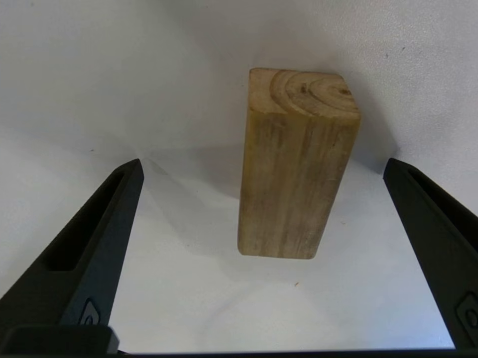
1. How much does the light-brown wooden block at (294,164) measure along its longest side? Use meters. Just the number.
0.064
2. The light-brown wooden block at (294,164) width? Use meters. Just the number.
0.029
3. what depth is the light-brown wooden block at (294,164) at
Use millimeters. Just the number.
90
